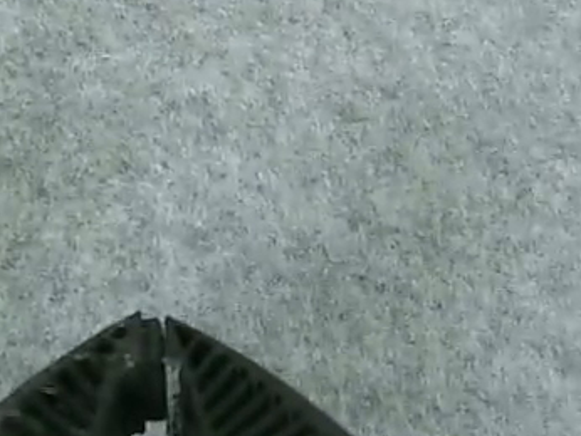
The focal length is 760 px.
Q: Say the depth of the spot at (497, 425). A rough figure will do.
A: 218 millimeters
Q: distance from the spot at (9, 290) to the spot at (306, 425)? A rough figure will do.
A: 103 millimeters
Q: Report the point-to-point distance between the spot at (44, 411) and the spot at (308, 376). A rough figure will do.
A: 107 millimeters
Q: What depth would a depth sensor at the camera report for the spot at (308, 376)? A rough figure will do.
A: 202 millimeters
